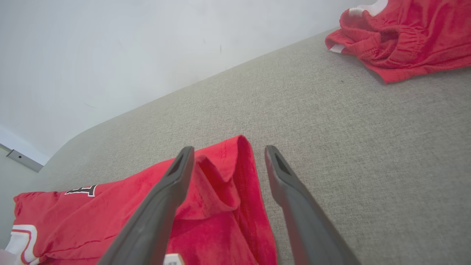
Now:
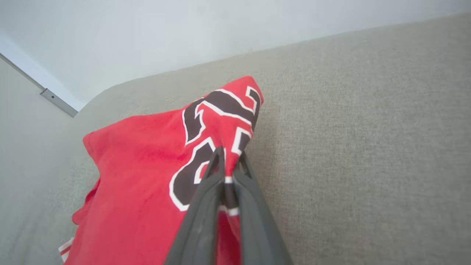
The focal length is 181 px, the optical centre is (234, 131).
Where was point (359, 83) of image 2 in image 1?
[246, 90]
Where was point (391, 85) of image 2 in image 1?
[263, 87]
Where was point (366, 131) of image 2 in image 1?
[244, 118]
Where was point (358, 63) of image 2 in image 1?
[248, 77]
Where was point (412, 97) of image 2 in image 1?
[273, 91]
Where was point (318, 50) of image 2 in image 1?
[227, 74]
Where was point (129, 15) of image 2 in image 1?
[91, 73]
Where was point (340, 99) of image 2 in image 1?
[233, 103]
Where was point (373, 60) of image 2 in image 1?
[257, 73]
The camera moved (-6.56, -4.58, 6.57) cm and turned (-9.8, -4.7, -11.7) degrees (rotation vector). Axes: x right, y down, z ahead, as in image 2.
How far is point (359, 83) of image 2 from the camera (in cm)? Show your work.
Match in image 1: (246, 90)
Lens distortion: small
With the camera's turn undone = (246, 90) rotated by (9.8, 4.7, 11.7) degrees = (274, 61)
Disparity in x = 274 - 359 = -85 px
Pixels from centre = 274 - 234 = 40 px
Depth = (focal length * move right - pixels from centre * move ahead) / disparity = (181 * (-6.56) - 40 * 6.57) / (-85) = (-1187.36 - 262.8) / (-85) = -1450.16 / (-85) = 17.1 cm
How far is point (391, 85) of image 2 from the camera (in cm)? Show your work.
Match in image 1: (263, 87)
Lens distortion: small
With the camera's turn undone = (263, 87) rotated by (9.8, 4.7, 11.7) degrees = (293, 61)
Disparity in x = 293 - 391 = -98 px
Pixels from centre = 293 - 234 = 59 px
Depth = (focal length * move right - pixels from centre * move ahead) / disparity = (181 * (-6.56) - 59 * 6.57) / (-98) = (-1187.36 - 387.63) / (-98) = -1574.99 / (-98) = 16.1 cm
